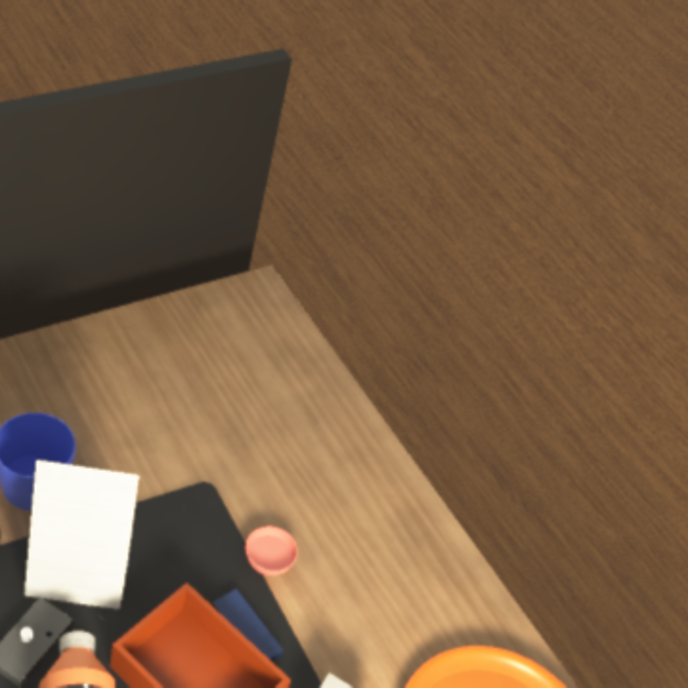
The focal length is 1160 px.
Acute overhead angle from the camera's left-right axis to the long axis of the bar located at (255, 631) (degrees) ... 51
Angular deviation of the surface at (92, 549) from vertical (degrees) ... 18
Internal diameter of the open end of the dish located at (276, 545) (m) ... 0.048
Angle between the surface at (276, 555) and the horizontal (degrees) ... 0
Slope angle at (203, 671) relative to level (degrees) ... 0
